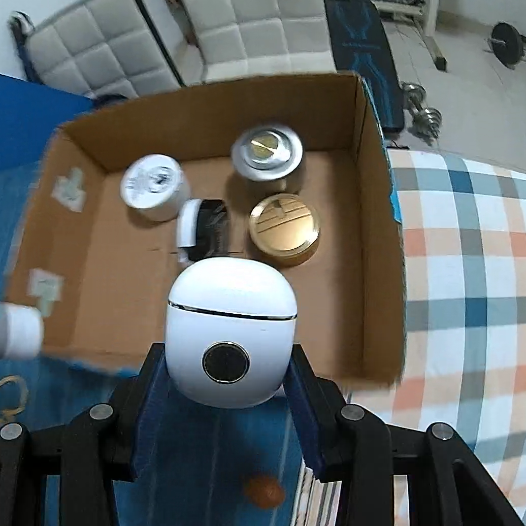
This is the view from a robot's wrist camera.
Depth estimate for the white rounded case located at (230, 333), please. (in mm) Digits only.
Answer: 97
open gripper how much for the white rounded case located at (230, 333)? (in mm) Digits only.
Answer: 43
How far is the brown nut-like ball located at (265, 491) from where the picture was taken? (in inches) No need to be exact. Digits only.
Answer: 9
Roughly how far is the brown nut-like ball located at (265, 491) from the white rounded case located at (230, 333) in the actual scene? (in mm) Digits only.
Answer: 216
